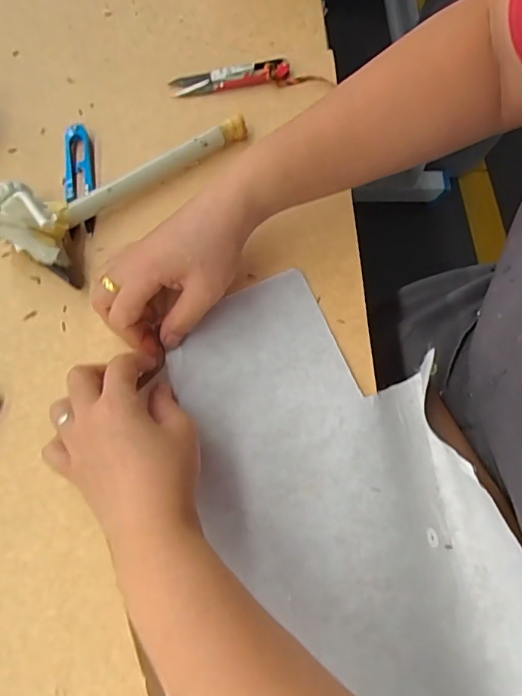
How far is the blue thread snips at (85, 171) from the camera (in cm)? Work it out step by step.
Edge pixels: (86, 128), (86, 232)
True span parallel to the image plane ≈ 8.4 cm
Span in the image = 232 − 128 = 104 px
Focal length ≈ 480 px
Depth = focal length × true span ÷ span in the image = 480 × 8.4 ÷ 104 = 38.8 cm
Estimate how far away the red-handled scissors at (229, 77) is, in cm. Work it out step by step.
Edge pixels: (170, 89), (290, 68)
True span parallel to the image plane ≈ 10.7 cm
Span in the image = √((290 − 170)² + (89 − 68)²) = 122 px
Depth = focal length × true span ÷ span in the image = 480 × 10.7 ÷ 122 = 42.1 cm
